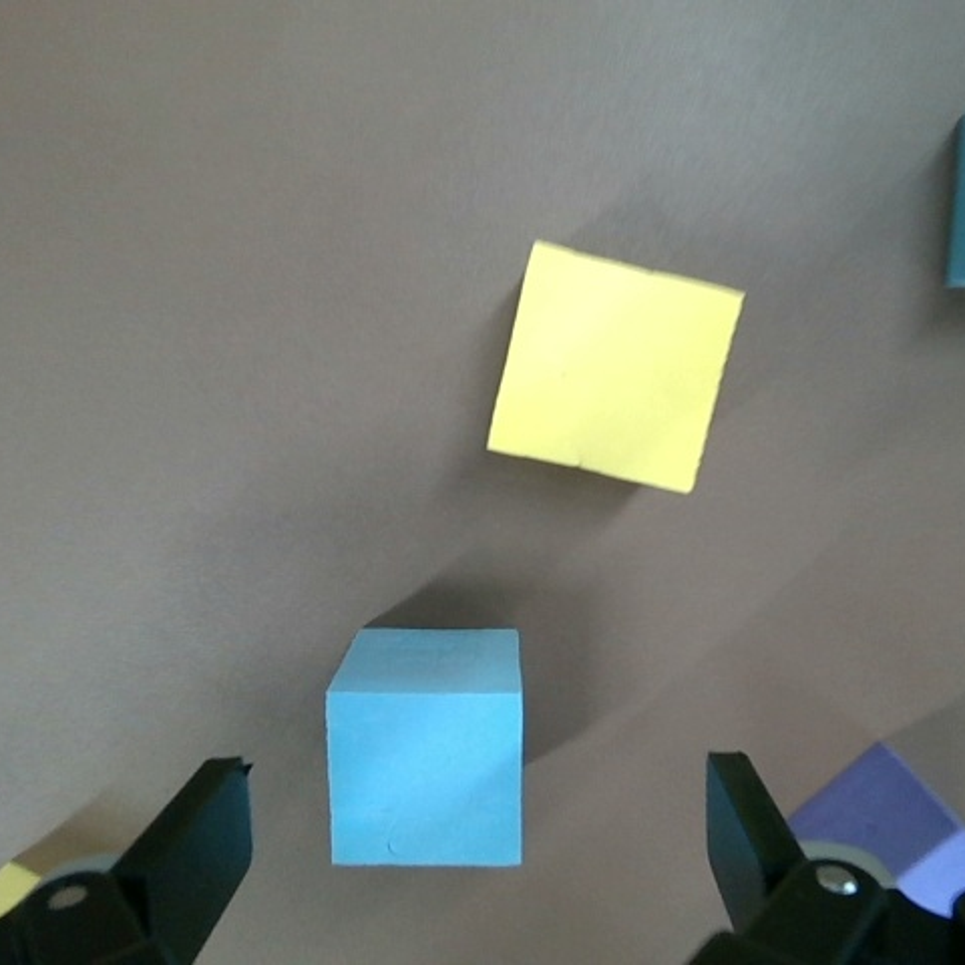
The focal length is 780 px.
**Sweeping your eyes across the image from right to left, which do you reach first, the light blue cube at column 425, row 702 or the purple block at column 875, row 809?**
the purple block

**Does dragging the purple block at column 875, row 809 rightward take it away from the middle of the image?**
yes

